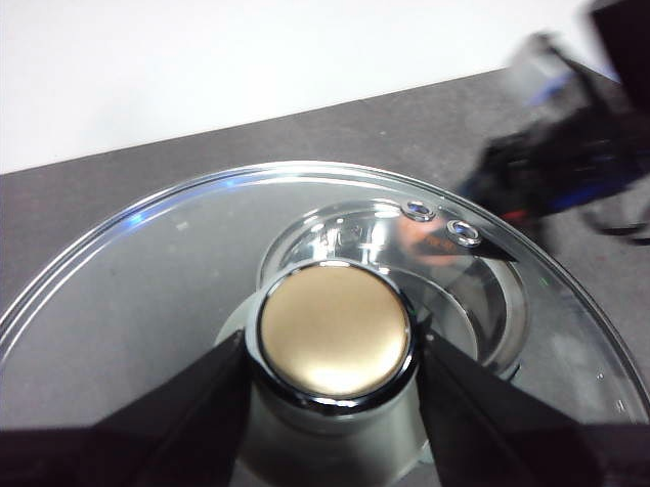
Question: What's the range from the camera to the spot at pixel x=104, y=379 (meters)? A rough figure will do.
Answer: 0.18 meters.

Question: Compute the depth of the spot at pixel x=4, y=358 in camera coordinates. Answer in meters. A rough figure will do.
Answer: 0.16 meters.

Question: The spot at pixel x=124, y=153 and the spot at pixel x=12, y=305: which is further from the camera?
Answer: The spot at pixel x=124, y=153.

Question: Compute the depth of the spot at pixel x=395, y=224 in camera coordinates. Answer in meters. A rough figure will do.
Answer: 0.20 meters.

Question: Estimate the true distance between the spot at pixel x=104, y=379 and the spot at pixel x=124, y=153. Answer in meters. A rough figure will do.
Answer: 0.69 meters.

